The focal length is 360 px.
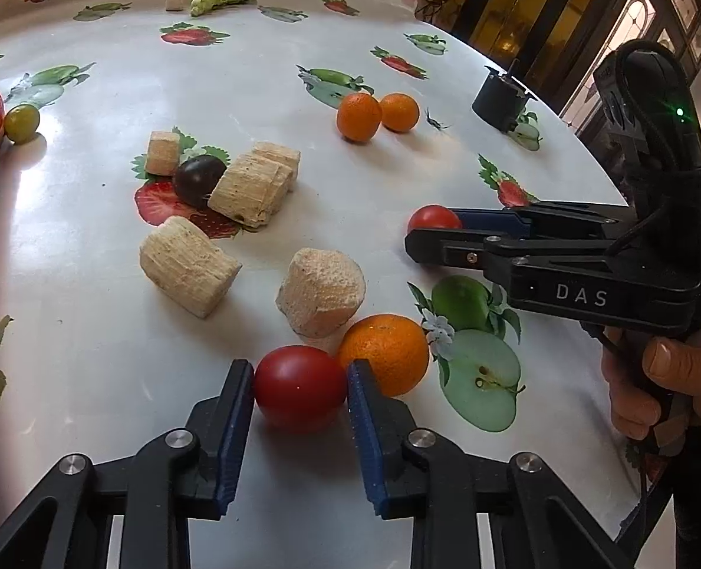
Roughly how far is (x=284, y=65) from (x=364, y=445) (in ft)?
1.106

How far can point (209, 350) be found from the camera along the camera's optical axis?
0.134 metres

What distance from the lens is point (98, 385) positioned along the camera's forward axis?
10.8cm

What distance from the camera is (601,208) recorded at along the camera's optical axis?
17.7 centimetres

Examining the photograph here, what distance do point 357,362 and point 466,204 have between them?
0.184m

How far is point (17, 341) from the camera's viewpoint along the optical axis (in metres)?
0.100

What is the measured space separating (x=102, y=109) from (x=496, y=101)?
408 mm

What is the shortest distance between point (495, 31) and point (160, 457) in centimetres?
161.9

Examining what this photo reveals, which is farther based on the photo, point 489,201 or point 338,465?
point 489,201

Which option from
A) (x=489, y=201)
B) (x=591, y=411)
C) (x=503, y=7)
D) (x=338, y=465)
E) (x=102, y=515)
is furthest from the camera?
(x=503, y=7)

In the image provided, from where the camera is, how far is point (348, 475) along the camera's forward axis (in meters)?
0.127

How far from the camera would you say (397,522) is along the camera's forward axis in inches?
4.79

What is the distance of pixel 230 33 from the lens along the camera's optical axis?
0.319 m

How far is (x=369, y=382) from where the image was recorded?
110 millimetres

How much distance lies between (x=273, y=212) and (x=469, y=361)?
129 millimetres

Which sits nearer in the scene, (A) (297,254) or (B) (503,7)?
(A) (297,254)

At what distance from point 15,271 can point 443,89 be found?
47.5cm

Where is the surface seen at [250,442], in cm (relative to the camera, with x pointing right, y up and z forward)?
(-3.5, -5.8, 12.1)

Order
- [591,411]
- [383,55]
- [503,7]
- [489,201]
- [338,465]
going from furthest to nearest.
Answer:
[503,7], [383,55], [489,201], [591,411], [338,465]

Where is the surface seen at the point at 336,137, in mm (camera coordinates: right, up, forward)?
(-8, 107, 249)

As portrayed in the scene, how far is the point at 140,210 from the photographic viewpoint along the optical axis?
15.7 centimetres

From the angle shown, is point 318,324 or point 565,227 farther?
point 565,227

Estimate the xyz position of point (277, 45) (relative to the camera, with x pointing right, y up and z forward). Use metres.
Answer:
(-0.071, 0.262, 0.330)
